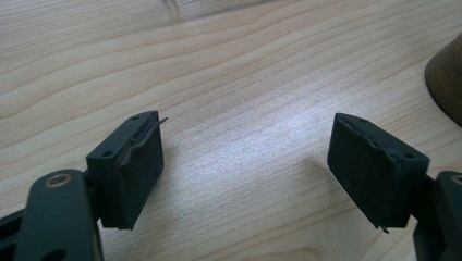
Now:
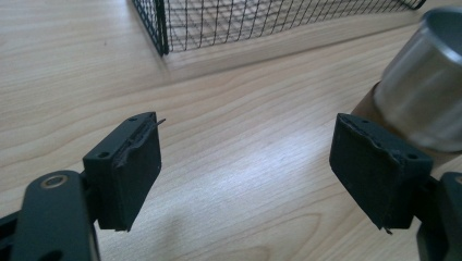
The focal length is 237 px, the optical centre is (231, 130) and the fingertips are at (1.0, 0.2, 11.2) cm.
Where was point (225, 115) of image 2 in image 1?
[253, 64]
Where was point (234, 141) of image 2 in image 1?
[267, 100]
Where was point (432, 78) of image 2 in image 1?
out of view
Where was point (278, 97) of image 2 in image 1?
[325, 40]
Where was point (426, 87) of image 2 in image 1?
out of view
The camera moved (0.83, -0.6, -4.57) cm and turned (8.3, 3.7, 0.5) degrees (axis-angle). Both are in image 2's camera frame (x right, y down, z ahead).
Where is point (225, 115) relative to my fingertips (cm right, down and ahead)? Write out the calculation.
Match in image 1: (253, 64)
Lens distortion: small
Corrected for the turn = (253, 64) rotated by (-8.3, -3.7, -0.5) degrees = (237, 100)
Parallax in y = 100 − 115 = -15 px
Pixels from centre = 100 − 130 = -30 px
Depth = (focal length × move down − pixels from centre × move ahead) ÷ parallax = (237 × (-0.6) − (-30) × (-4.57)) ÷ (-15) = (-142.2 − 137.1) ÷ (-15) = -279.3 ÷ (-15) = 18.6 cm
Right of the camera = (x − centre x) × depth ÷ focal length = (225 − 231) × 18.6 ÷ 237 = -0.5 cm
Down from the camera = (y − centre y) × depth ÷ focal length = (115 − 130) × 18.6 ÷ 237 = -1.2 cm
Offset = (right, down, depth) − fingertips = (-0.5, -1.2, 18.6) − (1.0, 0.2, 11.2) = (-1.5, -1.4, 7.4) cm
Between the fingers? no
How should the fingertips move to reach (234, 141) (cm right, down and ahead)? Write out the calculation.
Match in image 1: (267, 100)
Lens distortion: small
Corrected for the turn = (267, 100) rotated by (-8.3, -3.7, -0.5) degrees = (251, 134)
Parallax in x = 251 − 234 = 17 px
Pixels from centre = 251 − 231 = 20 px
Depth = (focal length × move right − pixels from centre × move ahead) ÷ parallax = (237 × 0.83 − 20 × (-4.57)) ÷ 17 = (196.71 − (-91.4)) ÷ 17 = 288.11 ÷ 17 = 16.9 cm
Right of the camera = (x − centre x) × depth ÷ focal length = (234 − 231) × 16.9 ÷ 237 = 0.2 cm
Down from the camera = (y − centre y) × depth ÷ focal length = (141 − 130) × 16.9 ÷ 237 = 0.8 cm
Offset = (right, down, depth) − fingertips = (0.2, 0.8, 16.9) − (1.0, 0.2, 11.2) = (-0.8, 0.6, 5.7) cm
Between the fingers? no
